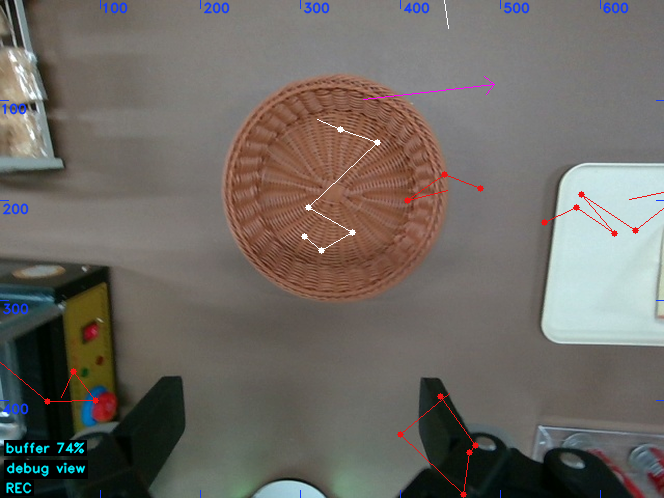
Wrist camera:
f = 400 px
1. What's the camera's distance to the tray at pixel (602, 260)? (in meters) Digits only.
0.58
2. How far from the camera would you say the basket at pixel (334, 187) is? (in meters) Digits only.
0.57
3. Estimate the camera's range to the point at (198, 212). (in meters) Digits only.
0.60
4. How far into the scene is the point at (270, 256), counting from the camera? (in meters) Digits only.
0.57
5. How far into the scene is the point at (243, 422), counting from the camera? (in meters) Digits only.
0.68
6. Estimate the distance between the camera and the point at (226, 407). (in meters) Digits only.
0.67
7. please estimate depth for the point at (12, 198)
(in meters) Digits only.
0.61
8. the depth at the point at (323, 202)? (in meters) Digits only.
0.58
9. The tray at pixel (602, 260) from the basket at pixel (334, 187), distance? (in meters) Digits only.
0.40
